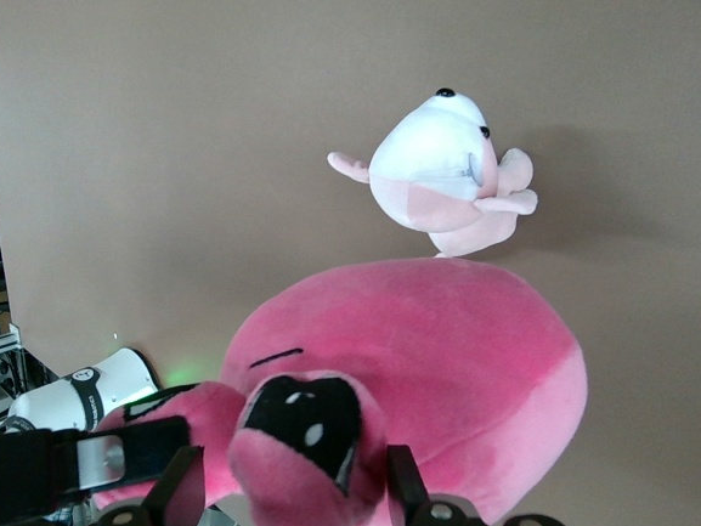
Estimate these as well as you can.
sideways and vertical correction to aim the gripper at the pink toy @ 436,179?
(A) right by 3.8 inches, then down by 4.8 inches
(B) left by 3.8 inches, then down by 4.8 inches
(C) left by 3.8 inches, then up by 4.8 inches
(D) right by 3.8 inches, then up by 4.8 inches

D

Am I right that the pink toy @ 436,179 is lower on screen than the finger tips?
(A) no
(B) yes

A

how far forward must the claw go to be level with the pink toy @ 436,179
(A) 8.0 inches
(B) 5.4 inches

A

